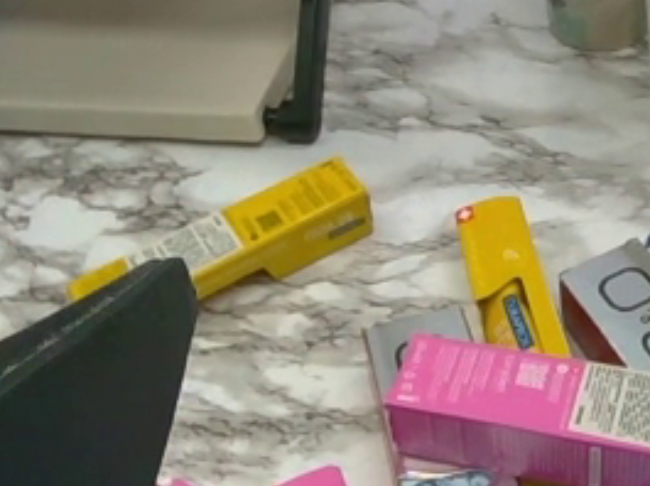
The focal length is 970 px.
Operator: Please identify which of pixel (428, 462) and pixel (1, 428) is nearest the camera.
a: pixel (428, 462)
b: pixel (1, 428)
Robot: b: pixel (1, 428)
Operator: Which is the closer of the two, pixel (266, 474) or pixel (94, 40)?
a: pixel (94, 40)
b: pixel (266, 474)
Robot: b: pixel (266, 474)
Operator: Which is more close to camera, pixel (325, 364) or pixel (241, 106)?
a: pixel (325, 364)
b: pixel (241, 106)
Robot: a: pixel (325, 364)
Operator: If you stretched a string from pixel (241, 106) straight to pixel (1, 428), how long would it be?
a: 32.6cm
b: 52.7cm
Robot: b: 52.7cm
